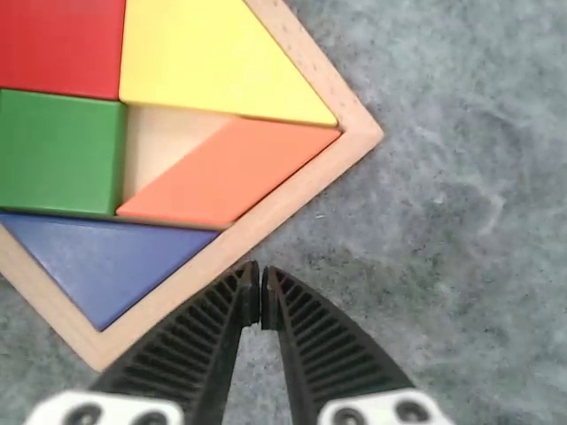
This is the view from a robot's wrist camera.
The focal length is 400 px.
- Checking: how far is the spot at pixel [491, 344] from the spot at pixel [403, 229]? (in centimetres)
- The Euclidean distance from the spot at pixel [491, 344] to the spot at pixel [403, 229] measures 5.5 centimetres.
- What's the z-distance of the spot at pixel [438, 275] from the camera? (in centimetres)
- The distance from the camera to the spot at pixel [438, 275] is 14.4 centimetres.
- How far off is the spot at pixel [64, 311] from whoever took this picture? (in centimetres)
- Relative to the camera, the spot at pixel [64, 311] sits at a depth of 12.8 centimetres.
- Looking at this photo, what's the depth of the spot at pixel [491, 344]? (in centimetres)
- The z-distance from the camera to the spot at pixel [491, 344] is 14.8 centimetres.
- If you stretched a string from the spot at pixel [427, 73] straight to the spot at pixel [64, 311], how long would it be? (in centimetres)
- Taking depth into account, the spot at pixel [427, 73] and the spot at pixel [64, 311] are 14.5 centimetres apart.
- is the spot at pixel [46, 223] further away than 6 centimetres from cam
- yes
